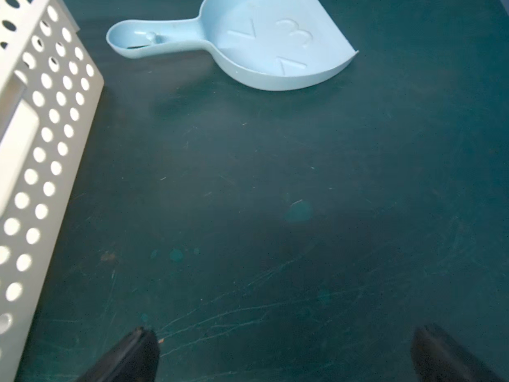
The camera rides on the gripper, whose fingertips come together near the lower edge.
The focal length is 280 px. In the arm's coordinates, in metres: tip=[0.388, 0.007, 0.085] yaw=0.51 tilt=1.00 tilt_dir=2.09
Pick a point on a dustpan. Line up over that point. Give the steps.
Dustpan: at (281, 38)
Spot straight below the gripper: (289, 358)
Gap right in the image ≈ -0.004 m
Gap up in the image ≈ 0.252 m
Image right, in the arm's axes = (cos(yaw), sin(yaw)) = (cos(0.51), sin(0.51)) = (0.873, 0.488)
Image up, in the arm's axes = (-sin(yaw), cos(yaw)) = (-0.488, 0.873)
Move = gap right × image right + gap up × image up = -0.004 × (0.873, 0.488) + 0.252 × (-0.488, 0.873) = (-0.126, 0.218) m
New position = tip + move = (0.388, 0.007) + (-0.126, 0.218) = (0.262, 0.225) m
Distance to move = √((-0.126)² + 0.218²) = 0.252 m
Lined up to begin with (within 0.02 m)? 0.252 ≥ 0.02, so no
